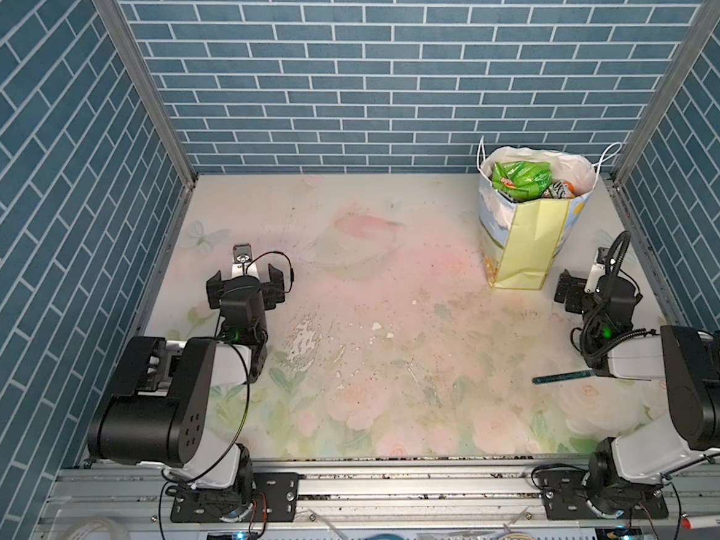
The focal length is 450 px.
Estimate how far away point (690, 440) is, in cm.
46.7
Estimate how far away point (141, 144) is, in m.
1.076
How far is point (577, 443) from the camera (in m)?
0.813
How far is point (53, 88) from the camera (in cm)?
77.6
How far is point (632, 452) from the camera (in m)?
0.619
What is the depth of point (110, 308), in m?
0.934
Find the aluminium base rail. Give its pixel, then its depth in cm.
(485, 500), 76.3 cm
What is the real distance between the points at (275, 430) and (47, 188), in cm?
57.6
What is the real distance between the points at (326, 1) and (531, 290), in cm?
75.5
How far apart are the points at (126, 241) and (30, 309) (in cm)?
29.2
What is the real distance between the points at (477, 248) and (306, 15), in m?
0.645
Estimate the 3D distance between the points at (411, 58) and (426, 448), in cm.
79.7
